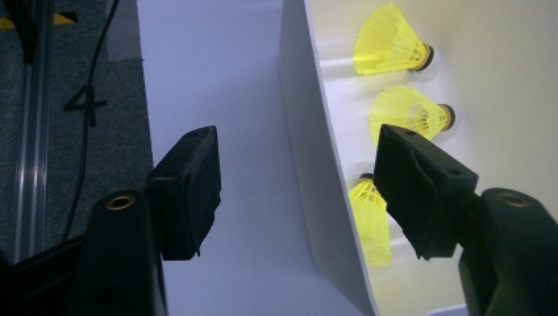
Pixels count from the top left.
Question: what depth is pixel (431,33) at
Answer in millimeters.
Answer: about 290 millimeters

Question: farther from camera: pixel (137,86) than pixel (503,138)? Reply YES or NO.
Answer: YES

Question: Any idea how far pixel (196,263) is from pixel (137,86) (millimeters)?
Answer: about 876 millimeters

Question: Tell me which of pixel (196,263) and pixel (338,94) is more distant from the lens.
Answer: pixel (338,94)

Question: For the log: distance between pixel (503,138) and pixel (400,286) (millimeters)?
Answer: about 153 millimeters

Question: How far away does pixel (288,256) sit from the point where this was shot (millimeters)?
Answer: about 251 millimeters

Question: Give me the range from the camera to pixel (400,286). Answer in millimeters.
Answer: about 246 millimeters

